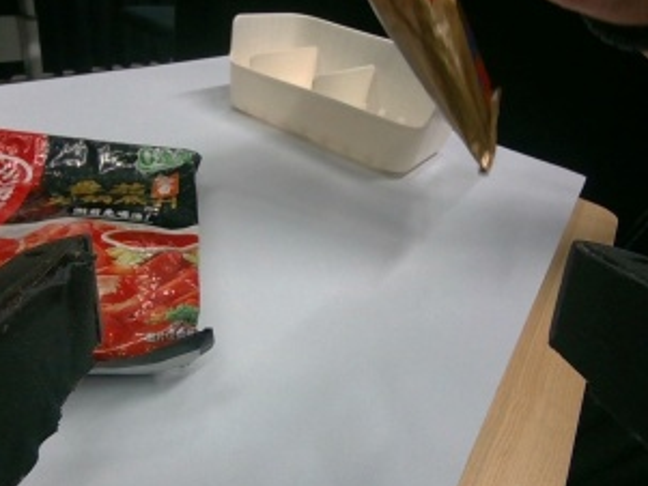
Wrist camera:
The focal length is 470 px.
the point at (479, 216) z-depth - 41.4 cm
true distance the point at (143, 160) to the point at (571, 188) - 43.9 cm
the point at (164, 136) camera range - 40.6 cm
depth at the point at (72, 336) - 7.4 cm
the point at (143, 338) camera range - 17.6 cm
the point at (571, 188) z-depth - 51.9 cm
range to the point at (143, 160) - 30.8 cm
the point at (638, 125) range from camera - 57.7 cm
